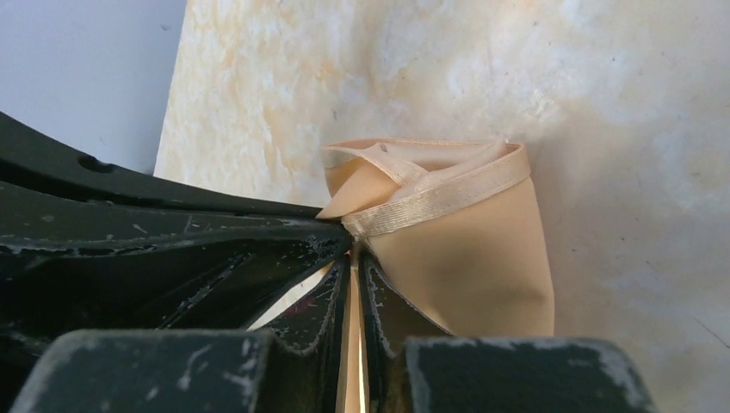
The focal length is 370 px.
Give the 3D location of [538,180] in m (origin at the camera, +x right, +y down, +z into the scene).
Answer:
(0.054, -0.009, 0.116)

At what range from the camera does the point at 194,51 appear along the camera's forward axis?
0.326 metres

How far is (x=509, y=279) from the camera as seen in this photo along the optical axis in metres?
0.109

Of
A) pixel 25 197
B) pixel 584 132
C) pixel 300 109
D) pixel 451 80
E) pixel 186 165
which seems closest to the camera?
pixel 25 197

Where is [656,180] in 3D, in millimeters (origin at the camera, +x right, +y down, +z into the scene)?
(75, -7, 94)

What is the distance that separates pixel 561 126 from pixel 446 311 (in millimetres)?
67

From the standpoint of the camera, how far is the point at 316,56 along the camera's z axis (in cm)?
19.7

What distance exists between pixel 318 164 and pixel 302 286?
0.234 ft

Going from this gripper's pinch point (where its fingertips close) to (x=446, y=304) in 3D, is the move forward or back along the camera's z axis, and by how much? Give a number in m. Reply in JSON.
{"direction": "back", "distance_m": 0.031}

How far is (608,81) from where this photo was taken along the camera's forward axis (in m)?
0.101

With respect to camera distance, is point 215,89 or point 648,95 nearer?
point 648,95

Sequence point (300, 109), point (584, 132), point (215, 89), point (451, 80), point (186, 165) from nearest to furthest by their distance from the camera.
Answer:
point (584, 132) → point (451, 80) → point (300, 109) → point (215, 89) → point (186, 165)

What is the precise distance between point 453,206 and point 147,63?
44.0 centimetres

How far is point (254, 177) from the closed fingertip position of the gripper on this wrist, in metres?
0.136

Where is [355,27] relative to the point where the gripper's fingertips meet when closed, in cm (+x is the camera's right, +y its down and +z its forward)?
(0.0, -10.5, 2.5)

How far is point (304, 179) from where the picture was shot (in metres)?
0.211

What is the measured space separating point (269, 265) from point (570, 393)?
0.103m

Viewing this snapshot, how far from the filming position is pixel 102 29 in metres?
0.368

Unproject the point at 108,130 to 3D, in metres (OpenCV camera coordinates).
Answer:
(-0.311, -0.095, 0.445)

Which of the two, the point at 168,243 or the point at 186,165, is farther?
the point at 186,165

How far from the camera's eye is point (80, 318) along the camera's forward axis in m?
0.098

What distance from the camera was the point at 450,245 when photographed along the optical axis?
11.0cm

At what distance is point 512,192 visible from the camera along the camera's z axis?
0.106 m

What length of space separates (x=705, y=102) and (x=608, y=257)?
4.4cm

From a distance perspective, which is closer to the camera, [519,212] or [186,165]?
[519,212]

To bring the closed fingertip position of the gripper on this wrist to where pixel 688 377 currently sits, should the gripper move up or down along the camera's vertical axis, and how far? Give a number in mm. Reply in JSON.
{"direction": "down", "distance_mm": 21}

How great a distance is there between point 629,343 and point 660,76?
0.232 ft
